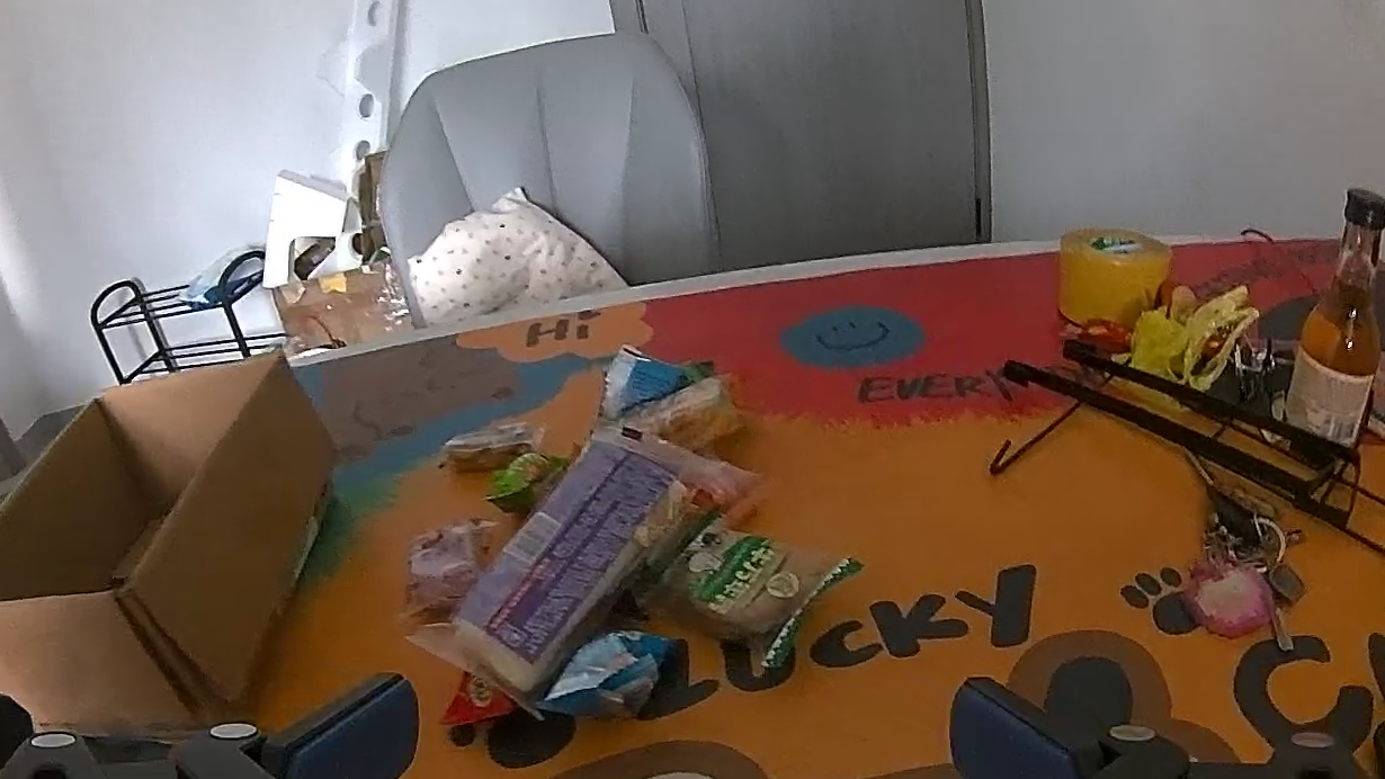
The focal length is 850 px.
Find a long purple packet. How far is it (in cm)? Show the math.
Pixel: (569, 560)
Opposite edges: (485, 677), (660, 461)
Size in the image = sqrt((660 - 485)^2 + (677 - 461)^2) = 278 px
Actual size: about 11.6 cm
Distance from the camera = focal length * actual size / size in the image = 850 * 11.6 / 278 = 35.5 cm
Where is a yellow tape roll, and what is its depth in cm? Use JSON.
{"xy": [1110, 278], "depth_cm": 48.0}
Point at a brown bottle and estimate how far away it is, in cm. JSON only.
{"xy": [1340, 322], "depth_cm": 33.9}
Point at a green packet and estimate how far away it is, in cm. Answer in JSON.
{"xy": [750, 581], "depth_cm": 34.5}
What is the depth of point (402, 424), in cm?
55.5
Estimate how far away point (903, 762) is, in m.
0.286
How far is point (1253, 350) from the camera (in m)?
0.413
